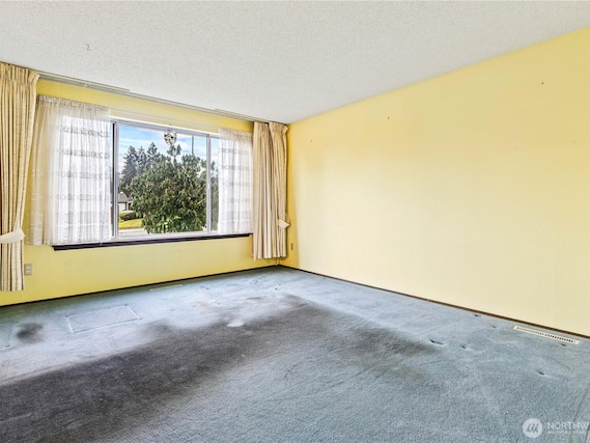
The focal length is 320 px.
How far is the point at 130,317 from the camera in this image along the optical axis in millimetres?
3129

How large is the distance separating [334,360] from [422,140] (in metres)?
2.68

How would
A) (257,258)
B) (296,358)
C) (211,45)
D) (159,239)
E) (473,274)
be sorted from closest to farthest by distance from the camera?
(296,358), (211,45), (473,274), (159,239), (257,258)

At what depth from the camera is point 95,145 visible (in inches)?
149

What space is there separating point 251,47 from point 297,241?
130 inches

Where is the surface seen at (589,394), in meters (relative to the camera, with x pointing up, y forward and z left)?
(-1.01, 1.92, -1.71)

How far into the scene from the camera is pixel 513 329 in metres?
2.89

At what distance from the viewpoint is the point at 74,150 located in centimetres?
364

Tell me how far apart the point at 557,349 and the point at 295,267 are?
366 centimetres

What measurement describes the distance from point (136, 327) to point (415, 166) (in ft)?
11.2

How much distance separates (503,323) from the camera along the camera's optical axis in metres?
3.04

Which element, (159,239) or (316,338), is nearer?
(316,338)

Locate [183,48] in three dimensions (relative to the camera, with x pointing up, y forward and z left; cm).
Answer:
(155, 285, 100)

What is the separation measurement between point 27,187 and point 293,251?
372cm

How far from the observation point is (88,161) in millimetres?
3743

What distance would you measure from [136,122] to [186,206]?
1.33 metres

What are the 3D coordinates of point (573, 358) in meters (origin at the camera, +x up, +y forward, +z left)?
(-0.98, 2.36, -1.99)

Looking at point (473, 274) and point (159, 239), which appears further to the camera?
point (159, 239)

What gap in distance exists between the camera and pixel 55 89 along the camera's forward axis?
357cm

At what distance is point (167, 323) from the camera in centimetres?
301

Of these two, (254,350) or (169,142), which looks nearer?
(254,350)

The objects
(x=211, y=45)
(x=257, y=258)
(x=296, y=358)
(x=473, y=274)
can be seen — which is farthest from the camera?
(x=257, y=258)

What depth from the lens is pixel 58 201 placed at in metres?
3.55
